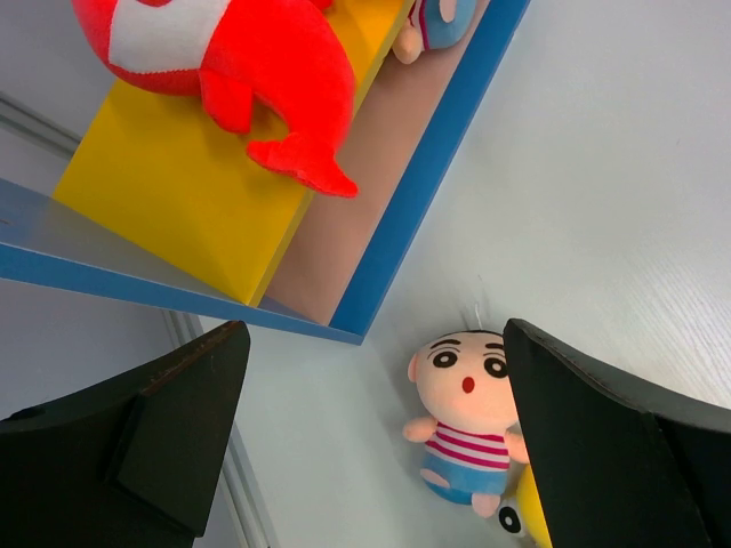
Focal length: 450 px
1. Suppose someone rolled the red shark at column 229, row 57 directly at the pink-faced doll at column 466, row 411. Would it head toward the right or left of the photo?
Right.
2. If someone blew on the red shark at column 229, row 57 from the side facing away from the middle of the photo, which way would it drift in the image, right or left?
Right.
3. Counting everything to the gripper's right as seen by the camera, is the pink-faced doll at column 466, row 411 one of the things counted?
Yes.
